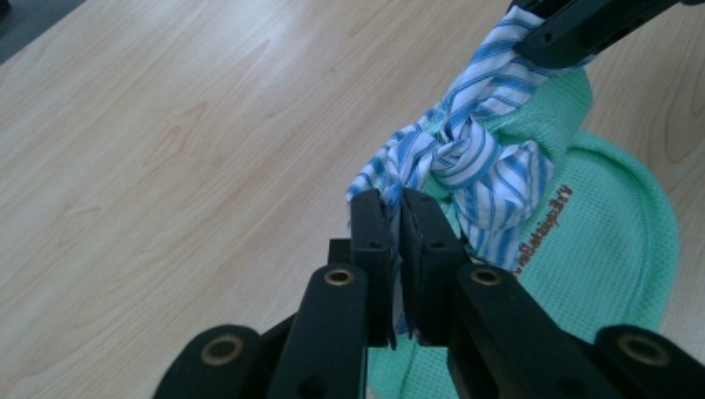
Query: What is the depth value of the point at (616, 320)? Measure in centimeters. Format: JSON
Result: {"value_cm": 17.4}
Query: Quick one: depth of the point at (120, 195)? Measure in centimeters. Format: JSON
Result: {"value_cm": 23.6}
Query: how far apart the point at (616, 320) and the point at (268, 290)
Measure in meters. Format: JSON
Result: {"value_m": 0.177}
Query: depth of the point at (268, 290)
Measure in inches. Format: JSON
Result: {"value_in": 7.9}
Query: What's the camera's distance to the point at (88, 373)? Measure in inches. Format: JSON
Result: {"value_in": 7.6}
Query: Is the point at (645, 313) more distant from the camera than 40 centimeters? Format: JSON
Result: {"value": false}
